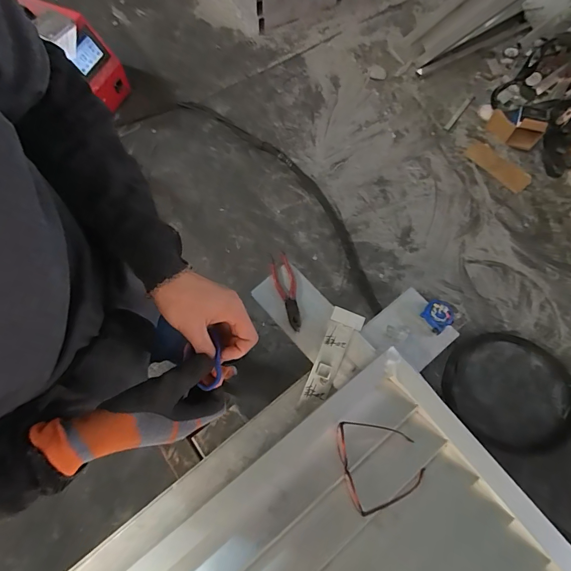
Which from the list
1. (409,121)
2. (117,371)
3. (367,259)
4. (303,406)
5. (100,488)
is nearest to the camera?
(117,371)

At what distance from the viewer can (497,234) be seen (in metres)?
1.579

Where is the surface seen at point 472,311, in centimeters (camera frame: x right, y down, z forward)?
(74.6, 10.3, 145.3)

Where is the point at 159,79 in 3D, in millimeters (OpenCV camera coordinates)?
(-660, -1077, 1909)

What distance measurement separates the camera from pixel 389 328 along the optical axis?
0.804 meters

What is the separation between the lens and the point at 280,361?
4.557 feet

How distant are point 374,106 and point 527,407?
1.484m

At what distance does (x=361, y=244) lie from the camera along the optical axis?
1.583 metres

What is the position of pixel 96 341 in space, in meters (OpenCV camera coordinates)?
(-0.223, 0.066, 0.432)

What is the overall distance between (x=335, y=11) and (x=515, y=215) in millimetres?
1443

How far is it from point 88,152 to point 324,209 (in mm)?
1333

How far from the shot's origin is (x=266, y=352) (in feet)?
4.604

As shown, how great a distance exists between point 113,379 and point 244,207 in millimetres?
1195

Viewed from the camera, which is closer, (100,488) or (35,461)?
(35,461)

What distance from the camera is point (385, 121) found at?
1.788 m

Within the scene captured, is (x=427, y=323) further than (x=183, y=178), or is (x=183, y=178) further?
(x=183, y=178)

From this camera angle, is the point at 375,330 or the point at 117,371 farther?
the point at 375,330

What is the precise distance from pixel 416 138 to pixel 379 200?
0.413 metres

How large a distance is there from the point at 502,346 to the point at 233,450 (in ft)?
3.861

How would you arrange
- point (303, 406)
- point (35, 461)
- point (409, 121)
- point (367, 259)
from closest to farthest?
1. point (35, 461)
2. point (303, 406)
3. point (367, 259)
4. point (409, 121)

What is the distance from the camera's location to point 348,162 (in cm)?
171.9

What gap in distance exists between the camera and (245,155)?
5.652ft

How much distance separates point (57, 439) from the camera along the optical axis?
1.145 feet
